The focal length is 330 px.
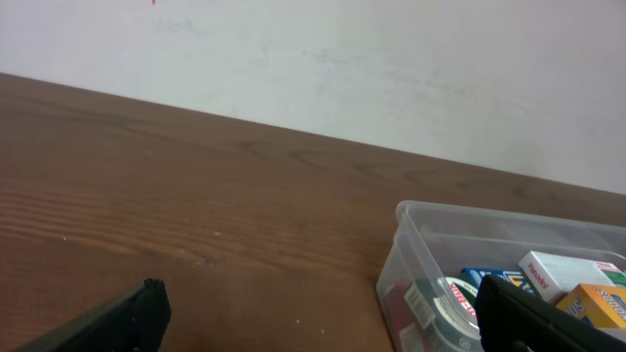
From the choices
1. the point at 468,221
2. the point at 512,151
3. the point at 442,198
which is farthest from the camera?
the point at 512,151

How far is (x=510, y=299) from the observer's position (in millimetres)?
80

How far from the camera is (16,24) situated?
50.9 centimetres

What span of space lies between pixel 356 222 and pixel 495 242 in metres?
0.158

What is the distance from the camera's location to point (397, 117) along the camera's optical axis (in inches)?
24.18

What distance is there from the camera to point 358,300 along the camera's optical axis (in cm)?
31.4

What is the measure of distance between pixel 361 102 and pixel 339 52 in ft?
0.321

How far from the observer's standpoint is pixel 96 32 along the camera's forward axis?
51.9cm

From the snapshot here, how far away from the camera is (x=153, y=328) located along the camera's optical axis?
8.7 centimetres

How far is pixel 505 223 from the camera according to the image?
330 mm

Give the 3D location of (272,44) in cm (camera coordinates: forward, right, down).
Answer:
(54.0, -6.7, -21.8)

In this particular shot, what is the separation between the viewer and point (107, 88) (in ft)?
1.849

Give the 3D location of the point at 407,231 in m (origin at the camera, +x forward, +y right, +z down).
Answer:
(0.271, 0.079, 0.046)

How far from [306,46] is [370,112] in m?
0.166

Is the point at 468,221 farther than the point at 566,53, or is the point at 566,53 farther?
the point at 566,53

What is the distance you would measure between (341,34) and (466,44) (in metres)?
0.217

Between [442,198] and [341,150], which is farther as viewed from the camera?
[341,150]

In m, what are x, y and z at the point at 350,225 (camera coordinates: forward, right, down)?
(0.412, 0.048, 0.063)

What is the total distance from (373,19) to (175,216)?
16.76 inches

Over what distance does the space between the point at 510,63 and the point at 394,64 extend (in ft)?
0.692

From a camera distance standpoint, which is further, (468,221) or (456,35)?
(456,35)

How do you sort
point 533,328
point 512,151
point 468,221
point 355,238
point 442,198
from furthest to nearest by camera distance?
point 512,151, point 442,198, point 355,238, point 468,221, point 533,328

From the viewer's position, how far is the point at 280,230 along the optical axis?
37.2 cm
